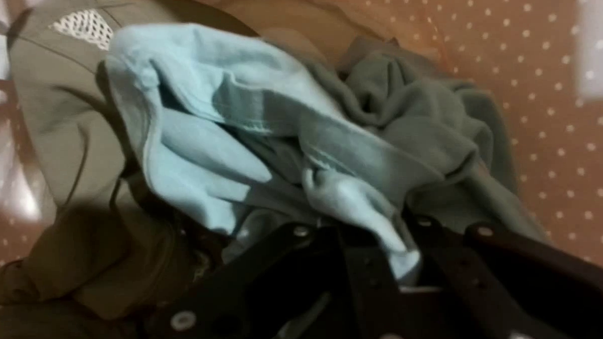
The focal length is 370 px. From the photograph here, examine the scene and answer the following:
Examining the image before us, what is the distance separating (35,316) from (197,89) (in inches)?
5.63

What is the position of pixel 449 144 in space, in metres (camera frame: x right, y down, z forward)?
(0.055, -0.009, 0.137)

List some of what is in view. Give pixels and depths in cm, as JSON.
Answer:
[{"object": "dotted basket wall", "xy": [558, 142], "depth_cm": 20.0}, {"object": "pale blue cloth", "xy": [201, 86], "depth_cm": 14.4}, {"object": "olive-brown garment", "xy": [85, 152], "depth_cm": 17.5}]

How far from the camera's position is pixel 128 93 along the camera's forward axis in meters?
0.144

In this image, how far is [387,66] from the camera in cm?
16.8

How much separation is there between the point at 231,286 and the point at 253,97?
73 millimetres

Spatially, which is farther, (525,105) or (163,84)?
(525,105)

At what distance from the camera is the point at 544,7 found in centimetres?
20.1

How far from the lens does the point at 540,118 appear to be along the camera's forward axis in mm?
209

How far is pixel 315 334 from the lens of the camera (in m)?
0.082

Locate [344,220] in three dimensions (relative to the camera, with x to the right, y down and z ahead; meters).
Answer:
(0.014, 0.017, 0.125)

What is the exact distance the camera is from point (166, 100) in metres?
0.143

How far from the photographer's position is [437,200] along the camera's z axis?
14.5 centimetres

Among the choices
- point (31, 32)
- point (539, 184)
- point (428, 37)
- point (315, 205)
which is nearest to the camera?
point (315, 205)

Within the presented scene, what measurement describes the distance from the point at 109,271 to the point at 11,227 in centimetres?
9.2

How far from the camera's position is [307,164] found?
0.454 ft

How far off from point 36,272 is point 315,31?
245 millimetres
